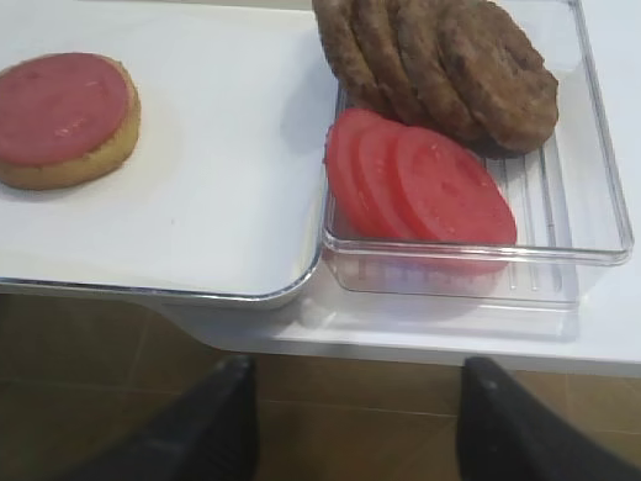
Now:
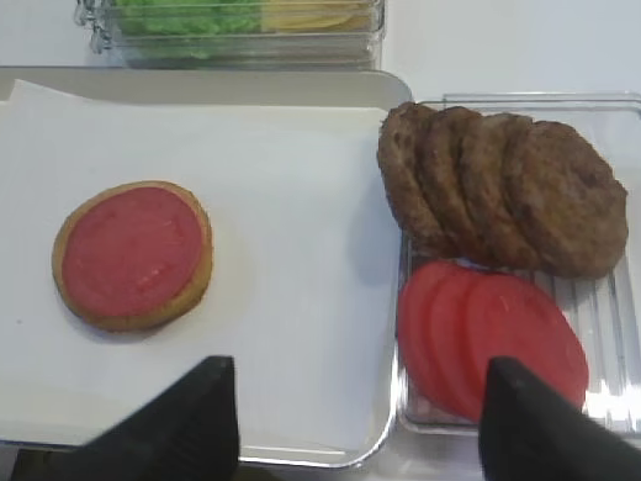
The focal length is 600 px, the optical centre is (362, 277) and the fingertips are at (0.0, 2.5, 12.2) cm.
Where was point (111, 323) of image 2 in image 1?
[23, 176]
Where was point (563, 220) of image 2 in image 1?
[495, 80]
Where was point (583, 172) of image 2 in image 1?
[516, 53]
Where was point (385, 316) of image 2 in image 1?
[315, 182]
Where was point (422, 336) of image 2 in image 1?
[351, 163]
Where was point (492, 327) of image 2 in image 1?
[422, 166]
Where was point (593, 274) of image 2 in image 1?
[523, 140]
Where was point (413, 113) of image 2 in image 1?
out of view
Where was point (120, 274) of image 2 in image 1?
[36, 125]
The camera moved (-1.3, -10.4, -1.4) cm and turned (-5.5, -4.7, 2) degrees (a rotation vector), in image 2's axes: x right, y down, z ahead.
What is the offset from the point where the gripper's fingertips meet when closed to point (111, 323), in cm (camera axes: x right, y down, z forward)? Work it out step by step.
Match in image 1: (23, 176)
Lens distortion: small
With the camera's turn undone = (23, 176) rotated by (5.5, 4.7, -2) degrees = (75, 132)
Shift in y = 132 - 323 = -191 px
Pixels from centre = 132 - 277 = -145 px
Depth = (focal length * move down - pixels from centre * move ahead) / shift = (600 * (-10.4) - (-145) * (-1.4)) / (-191) = (-6240 - 203) / (-191) = -6443 / (-191) = 33.7 cm
Right of the camera = (x - centre x) * depth / focal length = (111 - 362) * 33.7 / 600 = -14.1 cm
Down from the camera = (y - centre y) * depth / focal length = (323 - 277) * 33.7 / 600 = 2.6 cm
From the fingertips = (right, down, depth) - fingertips = (-14.1, 2.6, 33.7) - (0.0, 2.5, 12.2) = (-14.1, 0.1, 21.5) cm
Between the fingers? no
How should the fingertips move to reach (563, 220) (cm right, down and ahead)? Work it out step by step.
Match in image 1: (495, 80)
Lens distortion: small
With the camera's turn undone = (495, 80) rotated by (5.5, 4.7, -2) degrees = (545, 3)
Shift in y = 3 - 220 = -217 px
Pixels from centre = 3 - 277 = -274 px
Depth = (focal length * move down - pixels from centre * move ahead) / shift = (600 * (-10.4) - (-274) * (-1.4)) / (-217) = (-6240 - 383.6) / (-217) = -6623.6 / (-217) = 30.5 cm
Right of the camera = (x - centre x) * depth / focal length = (563 - 362) * 30.5 / 600 = 10.2 cm
Down from the camera = (y - centre y) * depth / focal length = (220 - 277) * 30.5 / 600 = -2.9 cm
From the fingertips = (right, down, depth) - fingertips = (10.2, -2.9, 30.5) - (0.0, 2.5, 12.2) = (10.2, -5.4, 18.3) cm
Between the fingers? no
